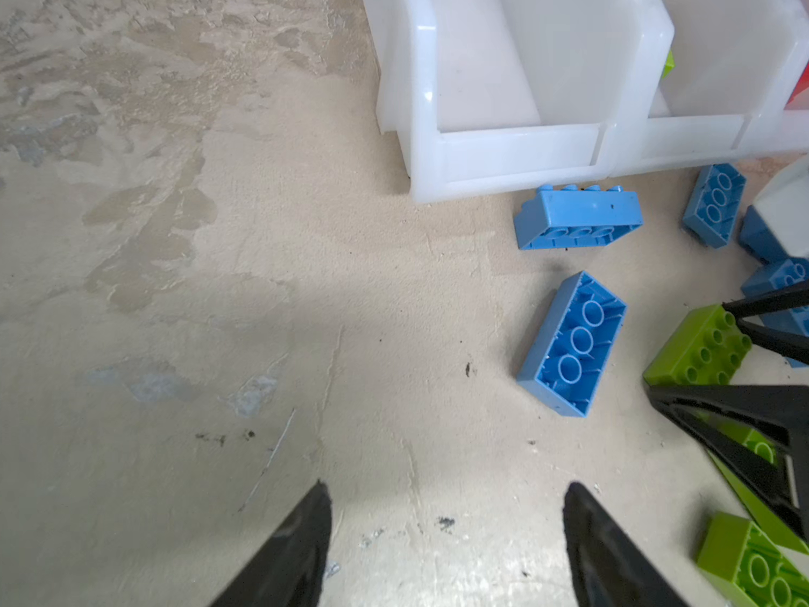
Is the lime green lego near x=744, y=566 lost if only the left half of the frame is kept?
yes

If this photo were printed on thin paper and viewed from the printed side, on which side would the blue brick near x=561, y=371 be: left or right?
right

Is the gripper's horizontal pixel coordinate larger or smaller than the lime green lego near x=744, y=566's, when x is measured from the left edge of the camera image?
smaller

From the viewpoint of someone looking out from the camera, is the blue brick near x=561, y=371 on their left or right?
right

